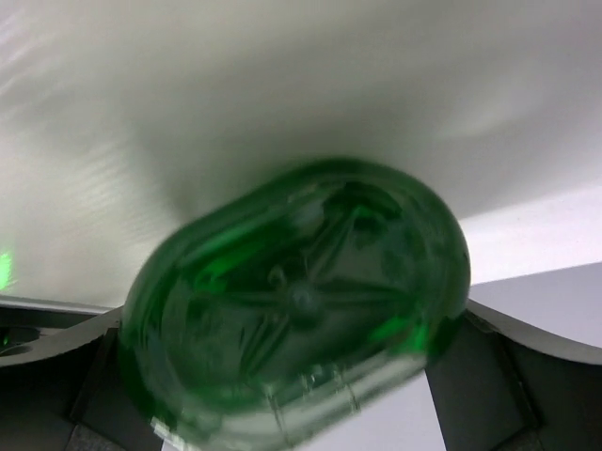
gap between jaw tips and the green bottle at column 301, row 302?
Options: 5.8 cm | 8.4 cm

5.8 cm

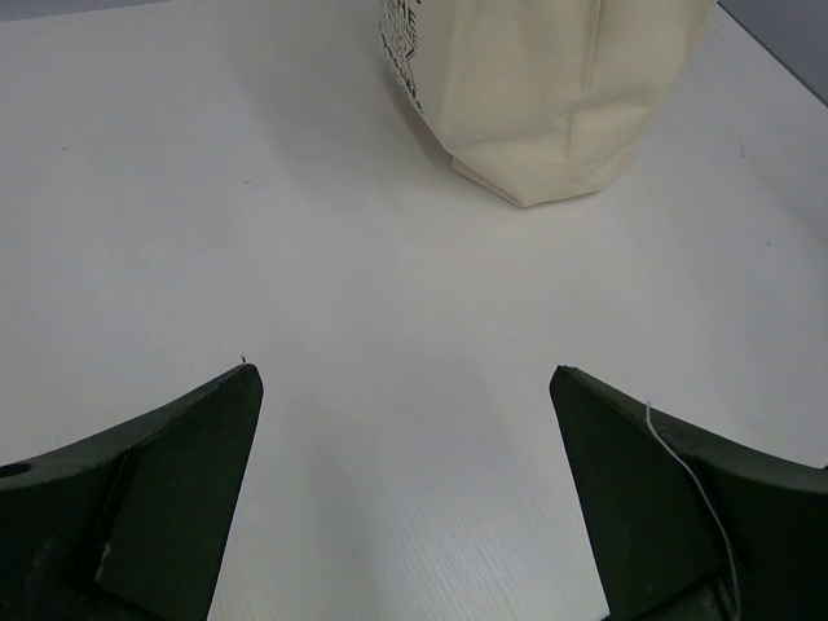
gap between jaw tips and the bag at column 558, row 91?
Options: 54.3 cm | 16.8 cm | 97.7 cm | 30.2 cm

30.2 cm

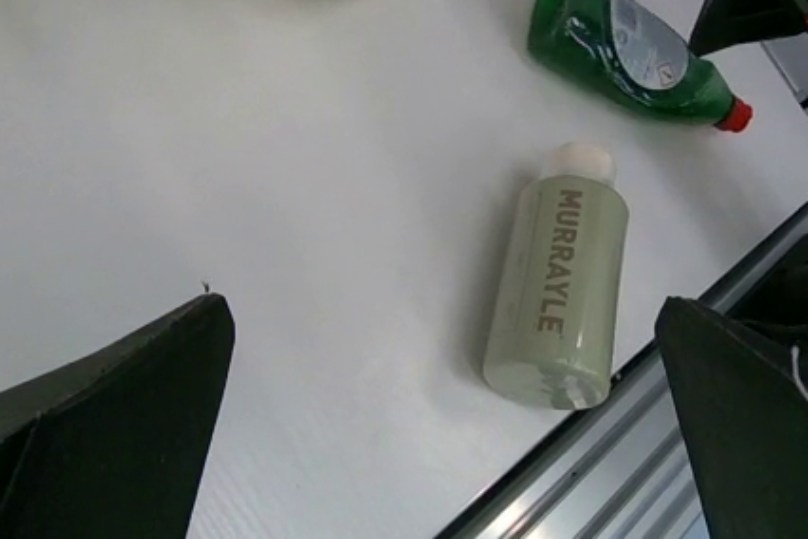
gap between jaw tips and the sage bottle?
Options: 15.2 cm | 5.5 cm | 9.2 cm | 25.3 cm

25.3 cm

